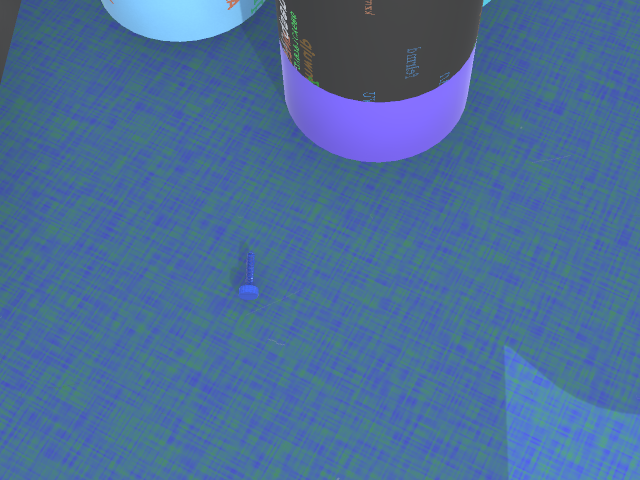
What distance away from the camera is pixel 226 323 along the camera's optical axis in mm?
372

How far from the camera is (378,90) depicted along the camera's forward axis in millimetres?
362

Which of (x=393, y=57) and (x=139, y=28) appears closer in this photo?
(x=393, y=57)

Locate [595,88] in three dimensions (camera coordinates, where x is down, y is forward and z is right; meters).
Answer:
(-0.062, 0.418, 0.113)

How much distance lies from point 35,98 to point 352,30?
0.512 feet

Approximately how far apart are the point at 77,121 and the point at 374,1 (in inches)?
6.03

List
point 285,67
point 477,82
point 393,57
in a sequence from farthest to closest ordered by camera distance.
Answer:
1. point 477,82
2. point 285,67
3. point 393,57

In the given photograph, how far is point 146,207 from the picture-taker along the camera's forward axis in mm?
397

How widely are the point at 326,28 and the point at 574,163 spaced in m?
0.12

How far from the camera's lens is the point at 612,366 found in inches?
14.17

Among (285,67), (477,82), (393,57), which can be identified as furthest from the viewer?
(477,82)

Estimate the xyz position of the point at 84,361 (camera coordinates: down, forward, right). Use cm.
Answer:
(4.4, 36.7, -8.5)

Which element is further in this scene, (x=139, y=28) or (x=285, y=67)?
(x=139, y=28)

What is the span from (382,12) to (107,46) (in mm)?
156

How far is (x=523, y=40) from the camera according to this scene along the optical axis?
0.43 meters

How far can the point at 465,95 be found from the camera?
40.4 cm

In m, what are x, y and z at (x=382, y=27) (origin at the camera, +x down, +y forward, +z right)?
(-0.069, 0.332, 0.020)

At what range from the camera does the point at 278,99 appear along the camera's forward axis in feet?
1.38

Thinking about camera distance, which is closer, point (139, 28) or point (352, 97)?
point (352, 97)

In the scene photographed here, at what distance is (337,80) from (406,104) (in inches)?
1.10

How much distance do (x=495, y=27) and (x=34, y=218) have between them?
0.21 m

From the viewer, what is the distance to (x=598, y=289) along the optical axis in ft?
1.23

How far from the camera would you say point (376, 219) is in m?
0.39
